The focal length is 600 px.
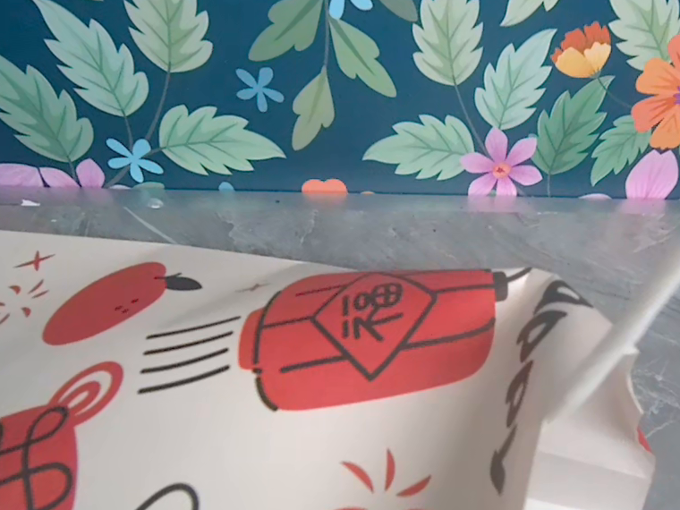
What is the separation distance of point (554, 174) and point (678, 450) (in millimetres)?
227

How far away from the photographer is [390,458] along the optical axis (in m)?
0.148

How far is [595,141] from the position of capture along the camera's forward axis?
423 mm

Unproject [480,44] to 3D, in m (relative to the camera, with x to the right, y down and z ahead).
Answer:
(0.092, -0.127, 0.390)

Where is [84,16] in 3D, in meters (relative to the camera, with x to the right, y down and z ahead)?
(-0.138, -0.125, 0.407)

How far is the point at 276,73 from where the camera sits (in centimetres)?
41.7

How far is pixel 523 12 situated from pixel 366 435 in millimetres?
307

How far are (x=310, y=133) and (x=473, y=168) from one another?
117 mm

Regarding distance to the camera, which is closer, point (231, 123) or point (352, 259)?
point (352, 259)

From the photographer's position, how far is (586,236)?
1.295ft

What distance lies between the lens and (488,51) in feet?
1.289

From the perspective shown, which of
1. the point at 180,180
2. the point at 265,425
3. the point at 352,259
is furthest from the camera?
the point at 180,180

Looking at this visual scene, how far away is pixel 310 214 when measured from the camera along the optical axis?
425mm

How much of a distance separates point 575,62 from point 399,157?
0.138 m

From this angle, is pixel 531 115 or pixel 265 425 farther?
pixel 531 115

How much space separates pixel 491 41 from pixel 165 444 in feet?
1.014

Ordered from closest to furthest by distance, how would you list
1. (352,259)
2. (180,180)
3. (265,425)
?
(265,425)
(352,259)
(180,180)

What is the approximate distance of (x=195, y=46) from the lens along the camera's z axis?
41.2cm

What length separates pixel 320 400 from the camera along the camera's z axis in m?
0.168

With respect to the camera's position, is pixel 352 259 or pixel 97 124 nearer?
pixel 352 259

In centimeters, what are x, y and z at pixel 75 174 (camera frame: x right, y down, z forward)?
(-17.1, -4.9, 47.7)

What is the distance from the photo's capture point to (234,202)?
44.4cm

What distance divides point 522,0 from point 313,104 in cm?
14.9
